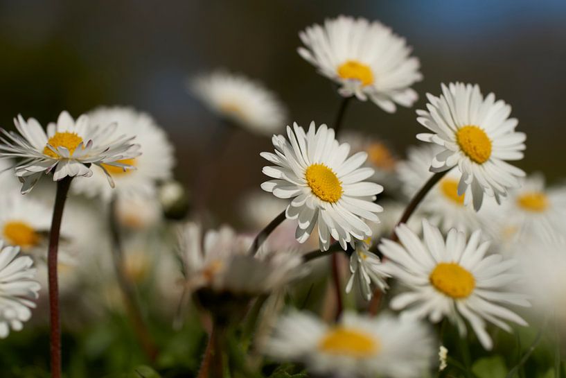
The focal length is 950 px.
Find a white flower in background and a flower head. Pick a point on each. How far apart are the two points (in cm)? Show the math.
White flower in background: pixel (452, 280), depth ≈ 12.9 cm
Flower head: pixel (473, 141), depth ≈ 14.5 cm
Offset across the image ≈ 2.1 cm
Depth offset = 14.5 − 12.9 = 1.6 cm
Distance = √(offset across the image² + depth offset²) = √(2.1² + 1.6²) = 2.6 cm
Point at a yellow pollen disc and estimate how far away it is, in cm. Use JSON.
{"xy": [348, 343], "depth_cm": 11.4}
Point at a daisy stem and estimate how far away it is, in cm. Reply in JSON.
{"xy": [129, 286], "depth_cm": 19.0}
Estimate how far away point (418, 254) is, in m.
0.132
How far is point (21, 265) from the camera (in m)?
0.133
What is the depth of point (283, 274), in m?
0.124
